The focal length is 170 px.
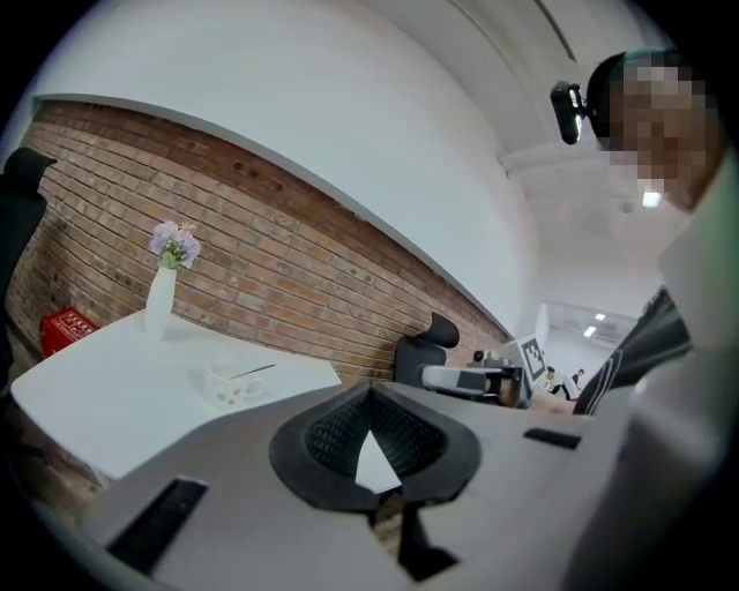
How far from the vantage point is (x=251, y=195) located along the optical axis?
55.0 centimetres

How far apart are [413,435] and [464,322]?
156.7cm

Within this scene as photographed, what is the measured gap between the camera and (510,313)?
1688 millimetres

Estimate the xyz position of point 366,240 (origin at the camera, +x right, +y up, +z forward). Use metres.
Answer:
(-0.019, 0.265, 0.828)

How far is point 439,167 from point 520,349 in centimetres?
104.7

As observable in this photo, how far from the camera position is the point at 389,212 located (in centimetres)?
70.9

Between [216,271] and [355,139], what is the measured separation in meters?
0.761

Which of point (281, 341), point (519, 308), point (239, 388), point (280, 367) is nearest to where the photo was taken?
point (239, 388)

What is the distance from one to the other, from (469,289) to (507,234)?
34.65 inches

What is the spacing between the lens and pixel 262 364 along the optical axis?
1.769ft

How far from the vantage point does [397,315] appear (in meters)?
1.002

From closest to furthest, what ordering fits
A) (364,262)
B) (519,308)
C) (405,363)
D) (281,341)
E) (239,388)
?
(239,388)
(281,341)
(364,262)
(405,363)
(519,308)

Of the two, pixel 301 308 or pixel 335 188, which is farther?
pixel 301 308

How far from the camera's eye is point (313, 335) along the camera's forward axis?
0.768 meters

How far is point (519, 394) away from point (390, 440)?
18.0cm

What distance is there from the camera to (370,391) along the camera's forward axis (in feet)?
0.344

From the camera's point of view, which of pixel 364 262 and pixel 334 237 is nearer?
pixel 334 237

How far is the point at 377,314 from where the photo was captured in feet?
3.039

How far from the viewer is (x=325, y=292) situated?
0.766 metres

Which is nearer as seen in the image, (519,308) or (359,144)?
(359,144)

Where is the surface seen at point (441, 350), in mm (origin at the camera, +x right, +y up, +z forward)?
(488, -381, 1119)

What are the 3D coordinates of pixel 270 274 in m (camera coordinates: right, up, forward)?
(-0.398, 0.083, 0.639)

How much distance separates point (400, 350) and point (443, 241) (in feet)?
2.111
